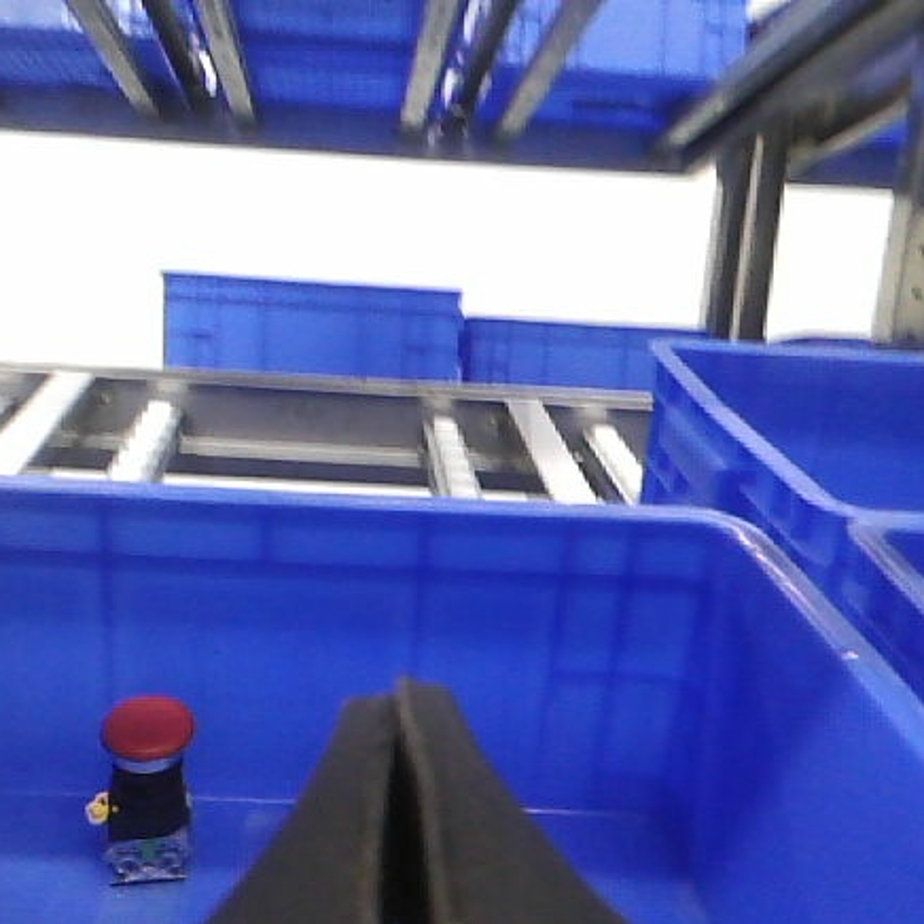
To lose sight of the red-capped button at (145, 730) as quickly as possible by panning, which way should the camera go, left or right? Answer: right
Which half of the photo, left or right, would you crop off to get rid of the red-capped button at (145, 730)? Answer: left
